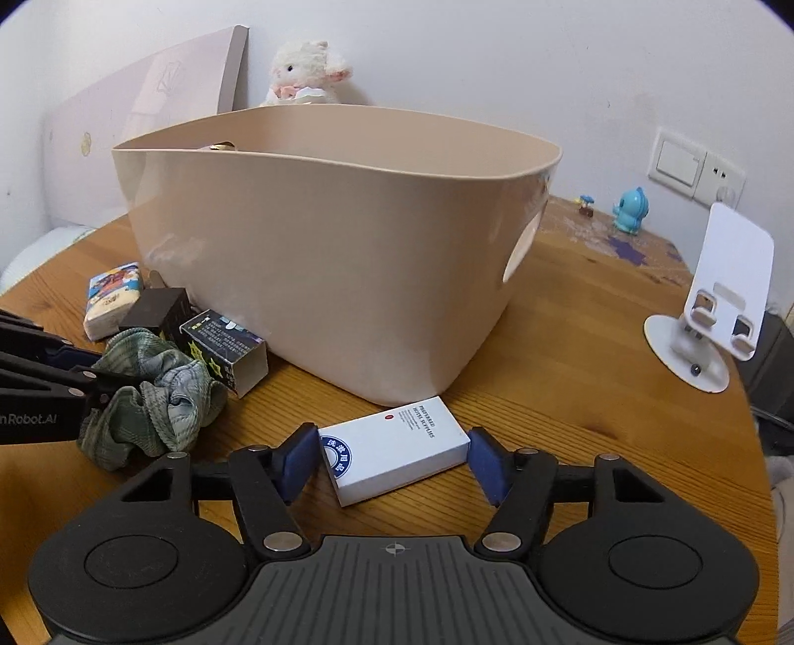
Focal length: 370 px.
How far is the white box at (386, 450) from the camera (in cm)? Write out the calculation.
Physical size ≈ 5.4 cm
Edge pixels: (327, 469), (461, 427)
Size in pixels = sqrt((461 - 327)^2 + (469 - 427)^2) = 140 px
Depth = focal length * physical size / size in pixels = 370 * 5.4 / 140 = 14.3 cm
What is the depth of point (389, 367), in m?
0.154
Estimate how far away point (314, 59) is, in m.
0.437
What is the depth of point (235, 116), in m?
0.277
